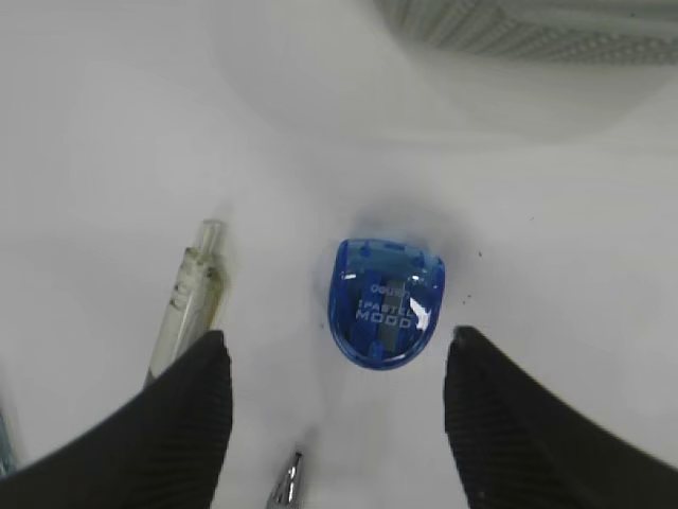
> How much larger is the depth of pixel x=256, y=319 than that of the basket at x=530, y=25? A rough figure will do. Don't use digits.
seventy-eight millimetres
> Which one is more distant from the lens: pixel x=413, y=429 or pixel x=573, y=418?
pixel x=413, y=429
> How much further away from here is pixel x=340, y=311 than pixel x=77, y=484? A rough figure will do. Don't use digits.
one hundred three millimetres
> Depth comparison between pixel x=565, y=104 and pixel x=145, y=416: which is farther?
pixel x=565, y=104
